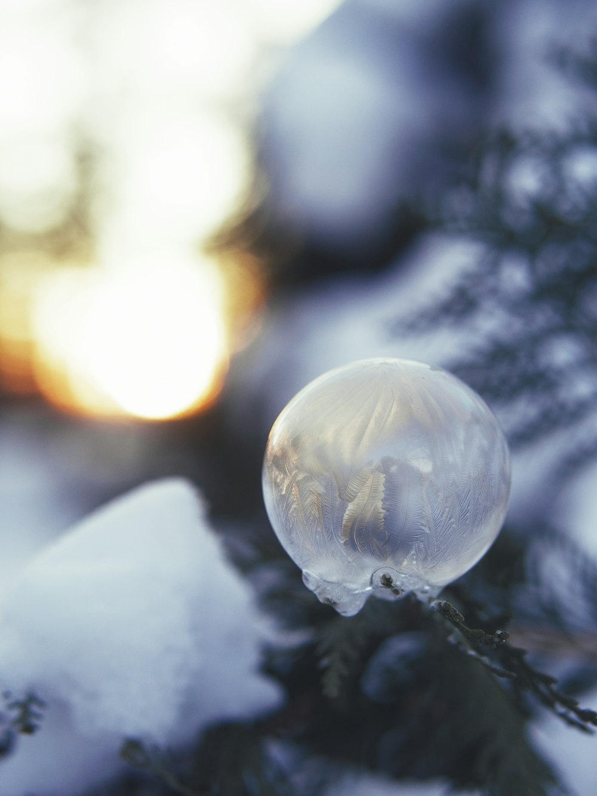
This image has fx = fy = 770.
Would you say the translucent sphere is wider than 8 cm?
Answer: no
What's the camera's distance to the translucent sphere in cm? Number only.
Answer: 12.1
